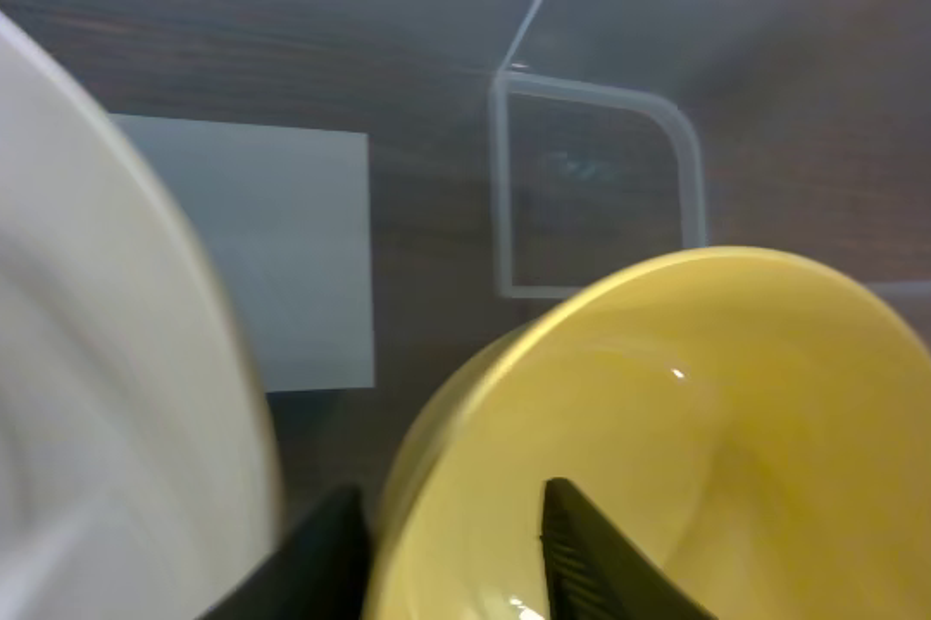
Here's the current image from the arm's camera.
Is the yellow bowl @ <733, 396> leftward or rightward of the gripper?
right

